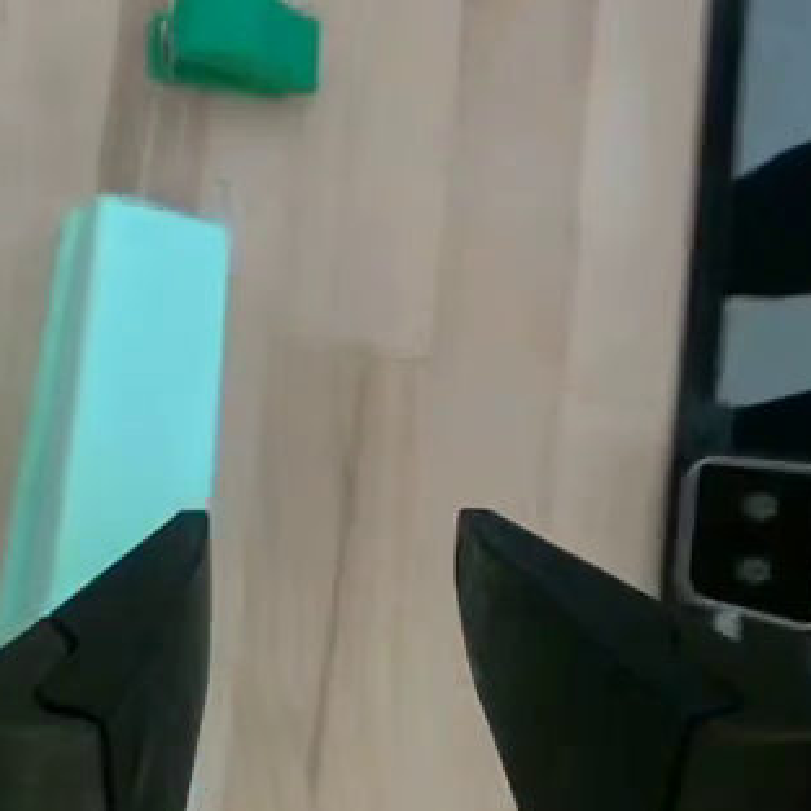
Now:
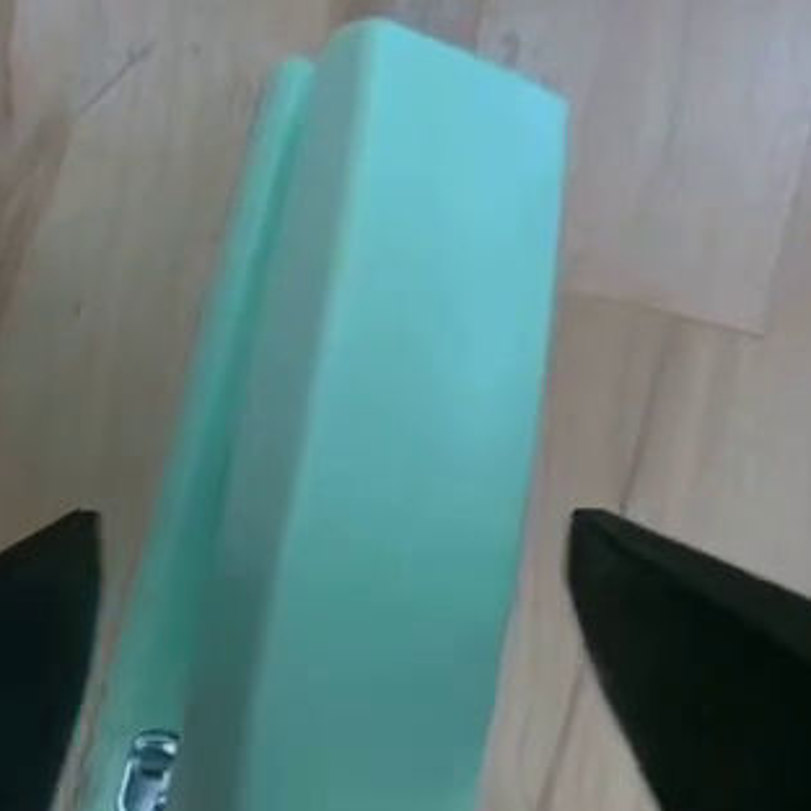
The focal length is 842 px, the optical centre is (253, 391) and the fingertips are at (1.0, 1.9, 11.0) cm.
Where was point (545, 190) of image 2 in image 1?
[215, 298]
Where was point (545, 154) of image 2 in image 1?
[214, 273]
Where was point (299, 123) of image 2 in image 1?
[73, 259]
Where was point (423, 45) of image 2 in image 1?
[135, 212]
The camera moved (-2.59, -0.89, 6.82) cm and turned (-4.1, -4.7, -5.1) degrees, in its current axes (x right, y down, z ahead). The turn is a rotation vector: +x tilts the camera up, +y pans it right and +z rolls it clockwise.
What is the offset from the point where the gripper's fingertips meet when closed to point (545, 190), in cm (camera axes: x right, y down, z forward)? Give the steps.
Match in image 1: (215, 298)
Lens distortion: small
With the camera's turn undone = (215, 298) rotated by (4.1, 4.7, 5.1) degrees = (295, 236)
Shift in x = 295 - 545 = -250 px
Pixels from centre = 295 - 253 = 42 px
Depth = (focal length * move right - pixels from centre * move ahead) / shift = (842 * (-2.59) - 42 * 6.82) / (-250) = (-2180.78 - 286.44) / (-250) = -2467.22 / (-250) = 9.9 cm
Right of the camera = (x - centre x) * depth / focal length = (545 - 253) * 9.9 / 842 = 3.4 cm
Down from the camera = (y - centre y) * depth / focal length = (190 - 391) * 9.9 / 842 = -2.4 cm
From the fingertips = (right, down, depth) - fingertips = (3.4, -2.4, 9.9) - (1.0, 1.9, 11.0) = (2.4, -4.3, -1.1) cm
Would closing now pinch that exact spot? no
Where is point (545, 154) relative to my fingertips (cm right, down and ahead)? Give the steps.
Match in image 1: (214, 273)
Lens distortion: small
With the camera's turn undone = (214, 273) rotated by (4.1, 4.7, 5.1) degrees = (296, 211)
Shift in x = 296 - 545 = -249 px
Pixels from centre = 296 - 253 = 43 px
Depth = (focal length * move right - pixels from centre * move ahead) / shift = (842 * (-2.59) - 43 * 6.82) / (-249) = (-2180.78 - 293.26) / (-249) = -2474.04 / (-249) = 9.9 cm
Right of the camera = (x - centre x) * depth / focal length = (545 - 253) * 9.9 / 842 = 3.4 cm
Down from the camera = (y - centre y) * depth / focal length = (154 - 391) * 9.9 / 842 = -2.8 cm
From the fingertips = (right, down, depth) - fingertips = (3.4, -2.8, 9.9) - (1.0, 1.9, 11.0) = (2.4, -4.7, -1.1) cm
Would closing now pinch that exact spot? no
